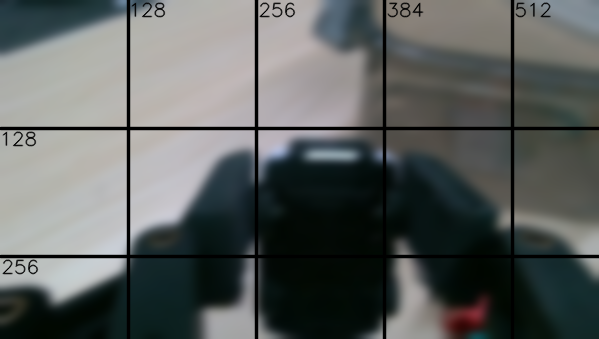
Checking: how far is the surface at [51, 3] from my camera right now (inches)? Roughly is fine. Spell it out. sixty inches
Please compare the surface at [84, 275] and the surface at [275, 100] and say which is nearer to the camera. the surface at [84, 275]
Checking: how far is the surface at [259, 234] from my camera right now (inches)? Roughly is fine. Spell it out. four inches
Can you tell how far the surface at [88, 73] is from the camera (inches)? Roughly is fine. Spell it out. thirteen inches
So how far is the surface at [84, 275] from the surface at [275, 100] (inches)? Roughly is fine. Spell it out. eight inches
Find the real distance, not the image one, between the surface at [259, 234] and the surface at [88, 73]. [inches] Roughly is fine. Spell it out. thirteen inches
